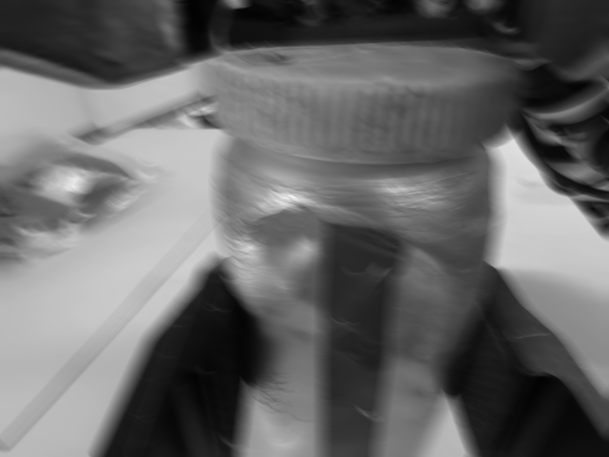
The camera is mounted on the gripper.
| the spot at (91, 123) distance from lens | 75 cm |
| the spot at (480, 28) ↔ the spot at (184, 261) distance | 31 cm |
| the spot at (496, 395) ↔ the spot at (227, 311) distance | 5 cm |
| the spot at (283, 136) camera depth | 5 cm |
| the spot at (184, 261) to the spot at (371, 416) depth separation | 27 cm |
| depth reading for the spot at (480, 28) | 8 cm |
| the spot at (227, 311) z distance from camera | 7 cm |
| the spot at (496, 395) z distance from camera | 6 cm |
